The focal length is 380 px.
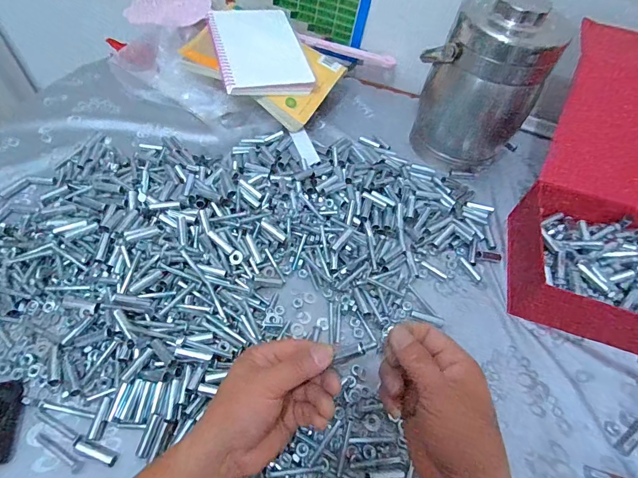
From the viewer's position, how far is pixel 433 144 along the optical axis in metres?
0.65

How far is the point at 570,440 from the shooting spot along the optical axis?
418mm

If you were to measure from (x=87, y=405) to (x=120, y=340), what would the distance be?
6.8 centimetres

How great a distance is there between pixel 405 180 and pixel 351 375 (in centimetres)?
31.5

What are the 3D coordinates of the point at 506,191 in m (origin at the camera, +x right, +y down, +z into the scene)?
(0.305, -0.078, 0.637)

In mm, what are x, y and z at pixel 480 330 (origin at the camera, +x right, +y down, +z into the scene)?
(200, 115, 482)

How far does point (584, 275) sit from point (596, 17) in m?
0.53

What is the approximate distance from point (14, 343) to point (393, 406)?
0.40 metres

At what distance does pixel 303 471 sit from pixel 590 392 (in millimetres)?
346

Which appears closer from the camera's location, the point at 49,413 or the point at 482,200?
the point at 49,413

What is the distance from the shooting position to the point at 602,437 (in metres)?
0.42

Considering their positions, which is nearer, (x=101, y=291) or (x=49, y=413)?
(x=49, y=413)

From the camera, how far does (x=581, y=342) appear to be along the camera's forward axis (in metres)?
0.49

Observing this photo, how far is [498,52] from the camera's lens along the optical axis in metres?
0.53

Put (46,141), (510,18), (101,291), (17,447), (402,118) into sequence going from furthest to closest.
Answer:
(402,118), (46,141), (510,18), (101,291), (17,447)

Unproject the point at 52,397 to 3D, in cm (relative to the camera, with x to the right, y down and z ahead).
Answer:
(-27.3, 16.2, 36.6)

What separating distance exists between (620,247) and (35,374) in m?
0.71

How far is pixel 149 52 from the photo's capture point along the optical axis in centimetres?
65.6

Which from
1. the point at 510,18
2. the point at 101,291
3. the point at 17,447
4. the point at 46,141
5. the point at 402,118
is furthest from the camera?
the point at 402,118

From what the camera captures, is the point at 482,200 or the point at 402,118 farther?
the point at 402,118

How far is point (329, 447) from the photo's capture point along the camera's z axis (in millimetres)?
373

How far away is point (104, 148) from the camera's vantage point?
580mm

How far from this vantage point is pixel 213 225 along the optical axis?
489 millimetres
